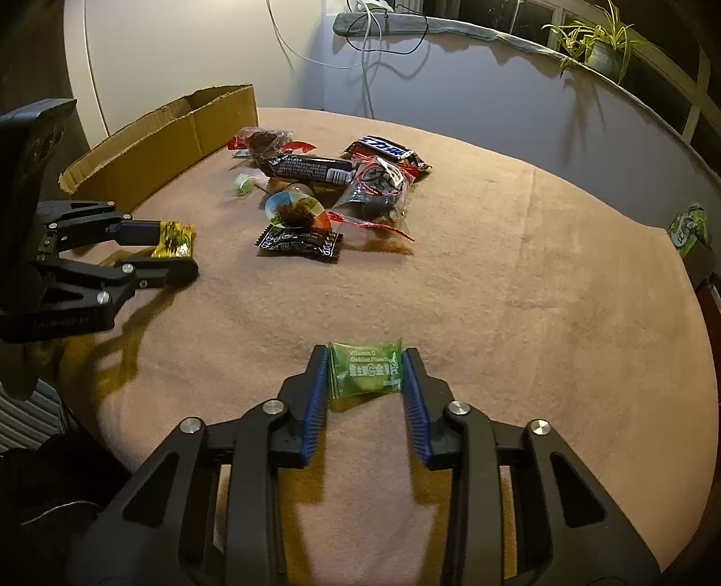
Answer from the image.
estimated depth of pixel column 567, row 237	18.7cm.
measured depth of pixel column 560, row 159	52.3cm.
pixel column 352, row 293 depth	14.8cm.
depth reading for pixel column 357, row 315	13.9cm.
